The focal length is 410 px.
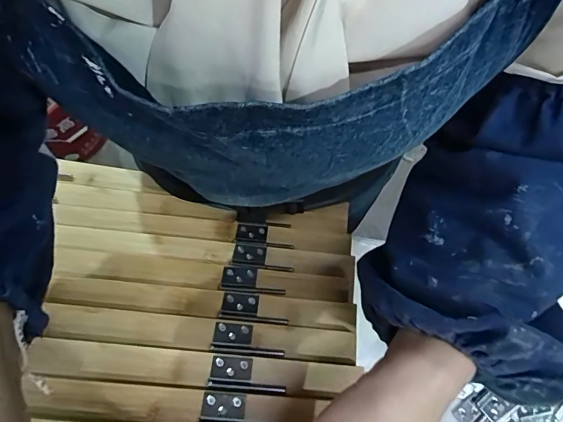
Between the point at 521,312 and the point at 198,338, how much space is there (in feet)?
0.733

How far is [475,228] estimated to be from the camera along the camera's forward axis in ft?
0.783

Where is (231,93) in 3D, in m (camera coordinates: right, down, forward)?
(-0.021, -0.049, 0.170)

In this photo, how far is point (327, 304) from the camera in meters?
0.350

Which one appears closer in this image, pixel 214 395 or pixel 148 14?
pixel 148 14

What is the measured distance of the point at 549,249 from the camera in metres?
0.228

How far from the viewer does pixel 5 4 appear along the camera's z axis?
0.521 ft

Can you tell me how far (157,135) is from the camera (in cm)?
19.1

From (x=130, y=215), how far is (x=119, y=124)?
0.237 m

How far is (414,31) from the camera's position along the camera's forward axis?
156 millimetres

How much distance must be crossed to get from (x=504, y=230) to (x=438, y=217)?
0.136 feet

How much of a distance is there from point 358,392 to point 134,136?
0.165 metres

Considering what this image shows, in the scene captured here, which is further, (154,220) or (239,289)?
(154,220)

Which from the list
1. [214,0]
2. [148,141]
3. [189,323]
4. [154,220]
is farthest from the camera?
[154,220]

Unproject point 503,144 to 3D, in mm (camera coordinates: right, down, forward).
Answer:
(131, -39, 243)

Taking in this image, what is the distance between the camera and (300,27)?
0.473 ft

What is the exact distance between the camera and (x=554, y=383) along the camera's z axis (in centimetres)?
19.3

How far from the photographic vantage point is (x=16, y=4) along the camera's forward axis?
0.512 feet

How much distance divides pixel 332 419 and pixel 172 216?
28.3 centimetres

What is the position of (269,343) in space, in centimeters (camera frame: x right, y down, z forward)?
(-1.0, 10.3, 32.1)

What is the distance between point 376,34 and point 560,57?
0.124 metres

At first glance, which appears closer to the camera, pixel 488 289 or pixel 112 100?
pixel 112 100

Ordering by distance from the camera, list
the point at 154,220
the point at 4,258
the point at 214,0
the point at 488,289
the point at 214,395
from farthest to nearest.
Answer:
the point at 154,220, the point at 214,395, the point at 488,289, the point at 4,258, the point at 214,0
